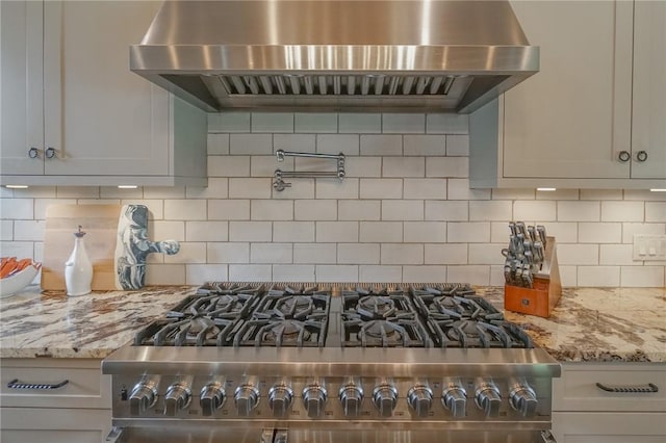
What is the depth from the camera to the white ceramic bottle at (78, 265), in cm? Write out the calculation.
Opposite edges: (79, 225), (79, 296)
Actual size parallel to the image plane ≈ 28.8 cm
Apparent size = 296 - 225 = 71 px
Focal length ≈ 410 px
Distance from the camera = focal length · actual size / apparent size = 410 · 28.8 / 71 = 166.3 cm
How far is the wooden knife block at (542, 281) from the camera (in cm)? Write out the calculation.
Opposite edges: (548, 235), (547, 318)
Actual size parallel to the image plane ≈ 28.8 cm
Apparent size = √((548 - 547)² + (318 - 235)²) = 83 px
Distance from the camera = focal length · actual size / apparent size = 410 · 28.8 / 83 = 142.3 cm
